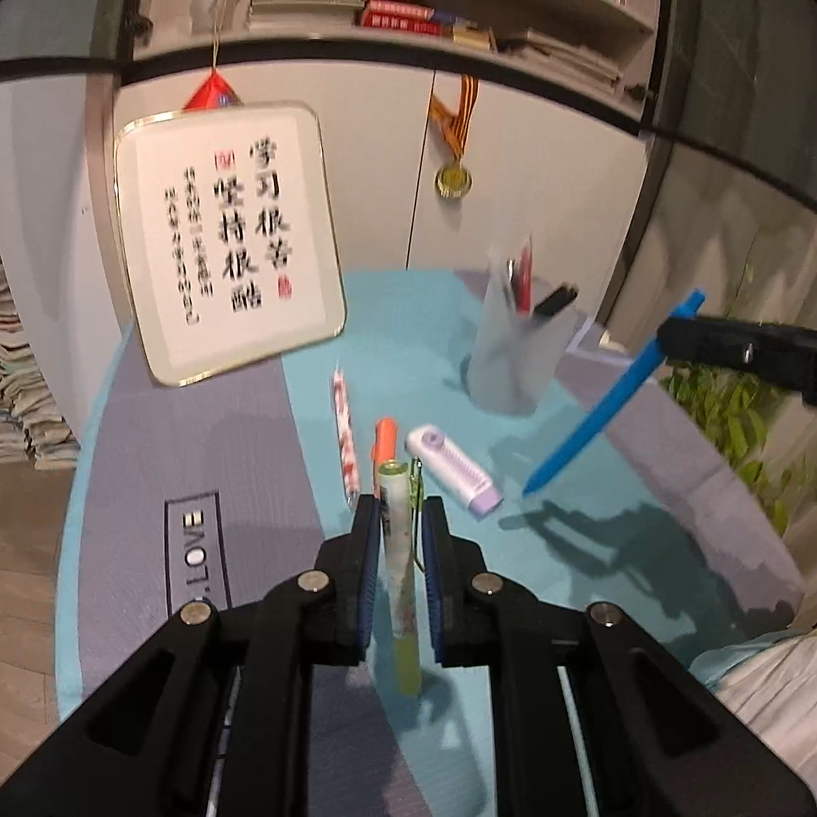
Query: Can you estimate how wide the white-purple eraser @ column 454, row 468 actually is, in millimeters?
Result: 27
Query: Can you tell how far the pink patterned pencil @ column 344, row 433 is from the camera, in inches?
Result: 10.6
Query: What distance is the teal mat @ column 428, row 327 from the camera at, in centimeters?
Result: 40.6
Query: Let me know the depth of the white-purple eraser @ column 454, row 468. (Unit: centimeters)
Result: 24.9
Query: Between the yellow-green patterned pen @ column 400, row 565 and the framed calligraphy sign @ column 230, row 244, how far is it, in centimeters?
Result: 29.1
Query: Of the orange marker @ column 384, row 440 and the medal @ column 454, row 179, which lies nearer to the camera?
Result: orange marker
